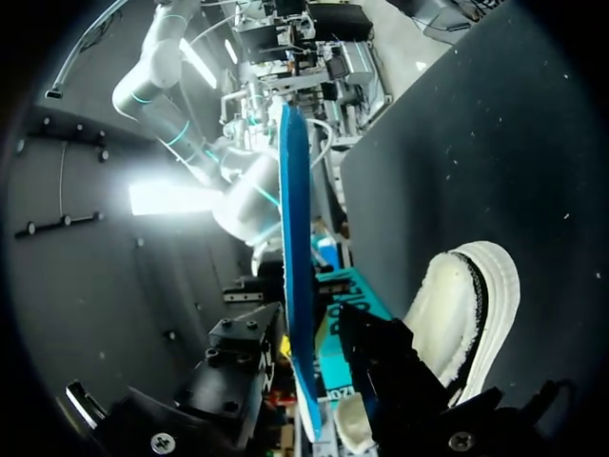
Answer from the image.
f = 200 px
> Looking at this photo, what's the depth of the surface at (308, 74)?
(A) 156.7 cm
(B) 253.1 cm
A
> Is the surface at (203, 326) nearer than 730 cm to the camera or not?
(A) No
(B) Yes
B
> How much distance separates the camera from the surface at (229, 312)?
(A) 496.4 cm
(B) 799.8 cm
A
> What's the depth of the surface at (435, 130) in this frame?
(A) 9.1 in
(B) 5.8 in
B
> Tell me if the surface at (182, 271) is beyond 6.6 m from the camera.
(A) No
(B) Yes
A
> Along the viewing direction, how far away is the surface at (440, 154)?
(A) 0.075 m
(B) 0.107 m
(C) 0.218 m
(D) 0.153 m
D
